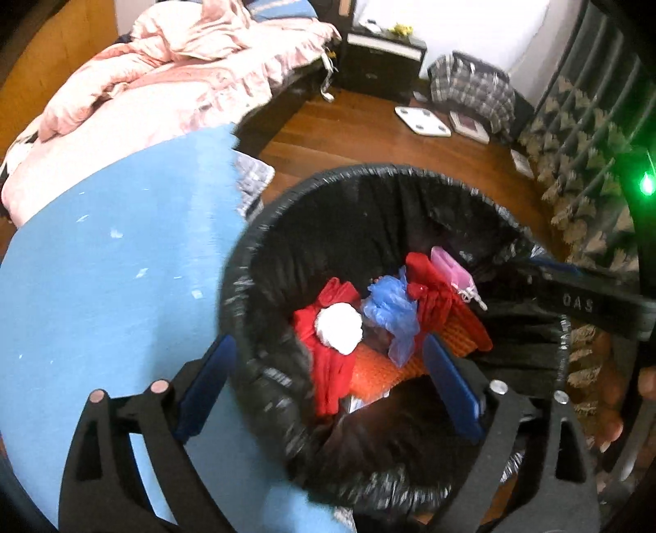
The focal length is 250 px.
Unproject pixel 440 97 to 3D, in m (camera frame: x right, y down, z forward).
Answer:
(0.744, -1.148, 1.272)

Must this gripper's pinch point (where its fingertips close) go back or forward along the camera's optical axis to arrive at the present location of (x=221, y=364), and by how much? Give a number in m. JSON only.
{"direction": "back", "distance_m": 0.033}

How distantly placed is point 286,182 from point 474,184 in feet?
2.98

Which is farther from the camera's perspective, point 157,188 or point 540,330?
point 157,188

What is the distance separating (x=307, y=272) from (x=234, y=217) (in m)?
0.09

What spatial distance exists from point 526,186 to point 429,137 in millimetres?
709

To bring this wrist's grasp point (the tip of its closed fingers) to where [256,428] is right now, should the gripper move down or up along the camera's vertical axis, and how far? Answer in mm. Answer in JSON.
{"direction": "down", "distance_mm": 58}

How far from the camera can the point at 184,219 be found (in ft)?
0.71

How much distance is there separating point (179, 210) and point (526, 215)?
1.47m

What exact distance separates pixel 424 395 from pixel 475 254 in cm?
18.9

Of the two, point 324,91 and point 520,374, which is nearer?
point 520,374

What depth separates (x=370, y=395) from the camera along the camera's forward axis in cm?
22.3

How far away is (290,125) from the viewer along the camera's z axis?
112.2cm

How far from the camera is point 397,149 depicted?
43.71 inches

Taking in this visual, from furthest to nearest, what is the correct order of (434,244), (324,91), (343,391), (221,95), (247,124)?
(324,91)
(247,124)
(221,95)
(434,244)
(343,391)

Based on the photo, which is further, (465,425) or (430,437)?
(430,437)

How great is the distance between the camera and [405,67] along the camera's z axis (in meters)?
1.12

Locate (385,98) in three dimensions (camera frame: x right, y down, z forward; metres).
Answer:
(0.374, -1.137, 1.370)

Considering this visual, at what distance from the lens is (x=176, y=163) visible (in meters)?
0.25

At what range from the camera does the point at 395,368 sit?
239 millimetres

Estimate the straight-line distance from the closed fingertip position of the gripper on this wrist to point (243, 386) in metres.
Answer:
0.06

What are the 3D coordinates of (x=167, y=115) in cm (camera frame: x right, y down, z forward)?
(-40.8, -38.7, 44.8)

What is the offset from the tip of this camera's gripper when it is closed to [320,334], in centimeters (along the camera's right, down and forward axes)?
(-0.9, 3.5, 13.2)

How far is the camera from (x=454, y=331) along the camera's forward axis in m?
0.26

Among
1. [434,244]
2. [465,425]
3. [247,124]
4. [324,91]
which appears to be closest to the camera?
[465,425]

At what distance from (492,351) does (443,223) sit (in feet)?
0.56

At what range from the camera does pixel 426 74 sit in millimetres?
1304
